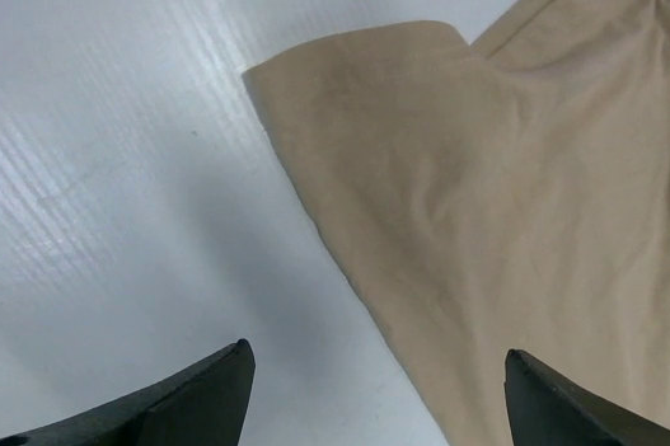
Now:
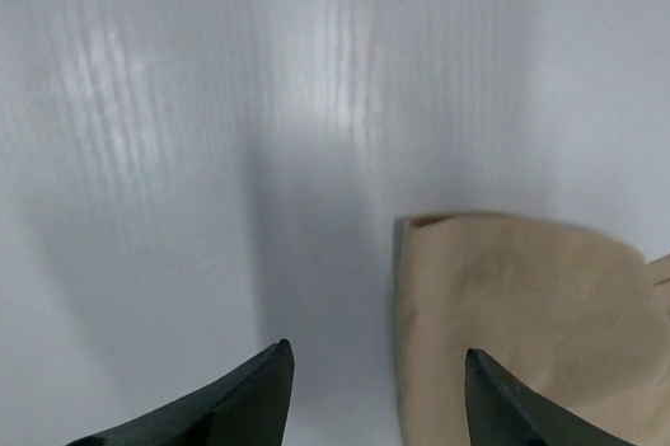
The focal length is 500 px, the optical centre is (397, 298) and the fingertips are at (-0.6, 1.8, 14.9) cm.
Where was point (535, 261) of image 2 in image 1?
[369, 65]
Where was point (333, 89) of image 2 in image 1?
out of view
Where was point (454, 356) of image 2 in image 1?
[344, 177]
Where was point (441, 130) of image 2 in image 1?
out of view
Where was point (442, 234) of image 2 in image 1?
[282, 69]
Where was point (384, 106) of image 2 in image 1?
out of view
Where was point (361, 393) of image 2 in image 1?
[281, 233]
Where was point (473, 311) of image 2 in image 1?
[341, 131]
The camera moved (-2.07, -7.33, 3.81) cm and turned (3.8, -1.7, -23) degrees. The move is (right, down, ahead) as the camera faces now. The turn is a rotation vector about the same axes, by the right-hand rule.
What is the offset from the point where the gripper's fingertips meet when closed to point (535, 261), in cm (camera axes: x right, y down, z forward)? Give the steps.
In image 1: (369, 65)
Lens distortion: small
Without the rotation = (369, 65) rotated by (-3.8, 1.7, 23) degrees = (468, 113)
Disparity in y = 113 − 261 = -148 px
Pixels from centre = 113 − 298 = -185 px
Depth = (focal length × move down − pixels from centre × move ahead) ÷ disparity = (500 × (-7.33) − (-185) × 3.81) ÷ (-148) = (-3665 − (-704.85)) ÷ (-148) = -2960.15 ÷ (-148) = 20.0 cm
Right of the camera = (x − centre x) × depth ÷ focal length = (535 − 397) × 20.0 ÷ 500 = 5.5 cm
Down from the camera = (y − centre y) × depth ÷ focal length = (261 − 298) × 20.0 ÷ 500 = -1.5 cm
Offset = (right, down, depth) − fingertips = (5.5, -1.5, 20.0) − (-0.6, 1.8, 14.9) = (6.1, -3.3, 5.1) cm
Would the fingertips close on that exact spot? no
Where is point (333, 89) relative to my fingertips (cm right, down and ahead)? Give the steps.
In image 1: out of view, so can't triangulate
Estimated depth ≈ 16.3 cm
Right of the camera = (x − centre x) × depth ÷ focal length = (333 − 397) × 16.3 ÷ 500 = -2.1 cm
Down from the camera = (y − centre y) × depth ÷ focal length = (89 − 298) × 16.3 ÷ 500 = -6.8 cm
Offset = (right, down, depth) − fingertips = (-2.1, -6.8, 16.3) − (-0.6, 1.8, 14.9) = (-1.5, -8.6, 1.4) cm
Would the fingertips close on that exact spot? no
